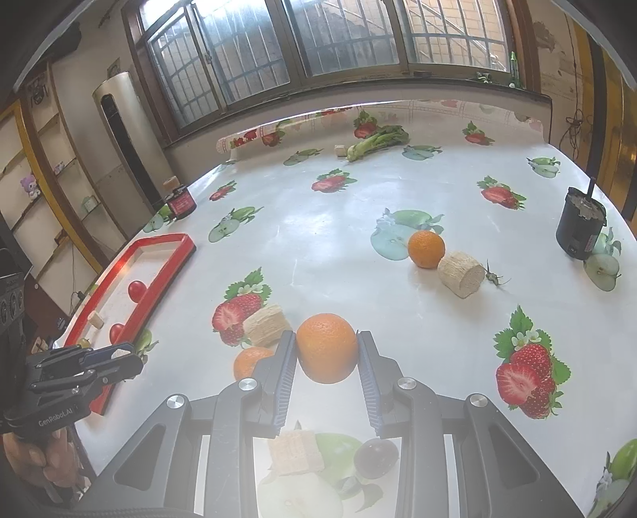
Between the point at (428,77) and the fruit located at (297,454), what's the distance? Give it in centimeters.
Just about 135.4 centimeters.
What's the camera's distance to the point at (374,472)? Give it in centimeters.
Around 10.3 centimeters.
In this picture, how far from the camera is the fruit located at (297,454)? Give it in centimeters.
Roughly 11.5 centimeters from the viewpoint.
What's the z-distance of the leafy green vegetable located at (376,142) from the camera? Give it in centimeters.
Roughly 43.4 centimeters from the viewpoint.
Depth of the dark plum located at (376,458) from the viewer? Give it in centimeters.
It's 10.6 centimeters away.
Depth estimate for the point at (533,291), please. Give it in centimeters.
Looks like 16.6 centimeters.
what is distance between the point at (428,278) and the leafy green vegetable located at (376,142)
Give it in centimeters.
It's about 35.1 centimeters.
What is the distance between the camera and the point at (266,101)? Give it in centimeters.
Its depth is about 122.3 centimeters.
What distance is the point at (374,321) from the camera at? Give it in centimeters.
19.6 centimeters.
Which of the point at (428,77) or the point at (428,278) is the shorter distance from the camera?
Pretty sure it's the point at (428,278).
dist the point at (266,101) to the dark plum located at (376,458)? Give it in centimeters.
Approximately 167.8 centimeters.
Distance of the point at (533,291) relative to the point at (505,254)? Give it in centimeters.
5.2 centimeters
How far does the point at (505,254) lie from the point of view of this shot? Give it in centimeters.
Estimated at 20.3 centimeters.
